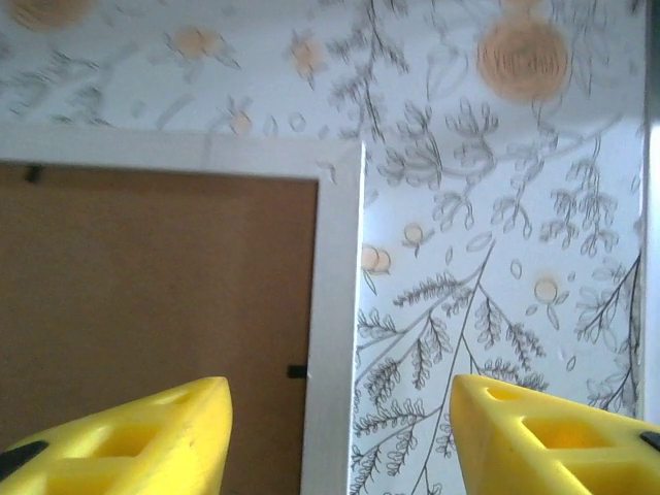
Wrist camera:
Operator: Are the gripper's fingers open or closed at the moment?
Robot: They are open.
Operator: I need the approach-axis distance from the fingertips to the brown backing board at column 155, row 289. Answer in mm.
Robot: 58
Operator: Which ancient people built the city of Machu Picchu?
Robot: Machu Picchu was built by the Inca.
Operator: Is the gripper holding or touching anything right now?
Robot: No, there is nothing between its fingers.
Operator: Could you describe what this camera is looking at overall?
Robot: Two yellow gripper fingers reach in from the bottom of the view. Beyond them is a brown panel with a pale border, lying against a white surface decorated with dark line-drawn branches and leaves and soft orange round shapes.
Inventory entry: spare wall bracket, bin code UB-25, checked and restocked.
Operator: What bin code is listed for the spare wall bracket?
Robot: The bin code listed is UB-25.
